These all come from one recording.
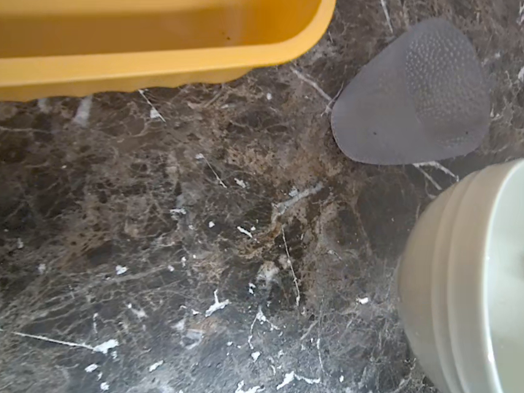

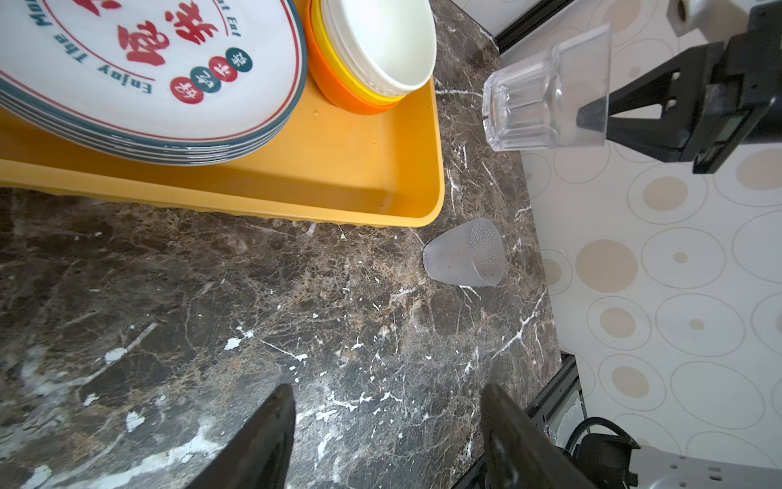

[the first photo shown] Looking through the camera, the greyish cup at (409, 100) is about 22 centimeters away.
